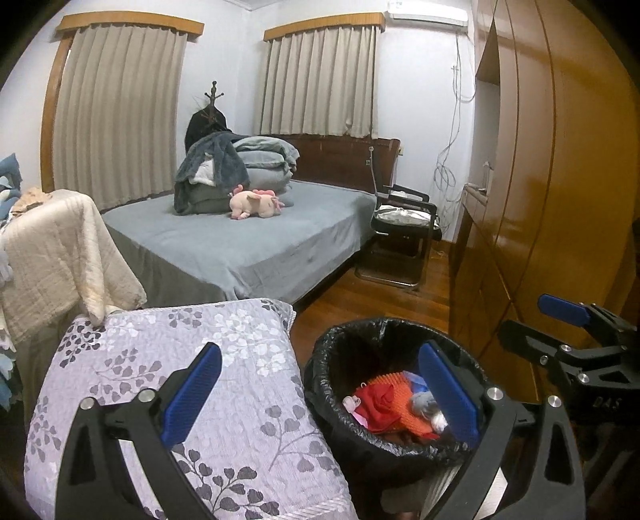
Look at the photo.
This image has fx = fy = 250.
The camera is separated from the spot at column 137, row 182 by 191.1 cm.
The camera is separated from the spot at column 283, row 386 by 36.9 cm.
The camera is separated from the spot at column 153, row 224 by 118.7 cm.
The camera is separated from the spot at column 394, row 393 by 44.7 cm.
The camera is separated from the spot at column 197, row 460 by 23.0 cm.
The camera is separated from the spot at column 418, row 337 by 50.9 cm.
